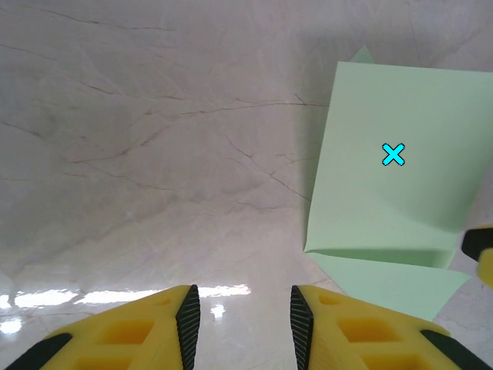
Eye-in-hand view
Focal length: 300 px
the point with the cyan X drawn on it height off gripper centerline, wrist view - Up 18 millimetres
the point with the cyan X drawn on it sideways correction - Right 78 millimetres
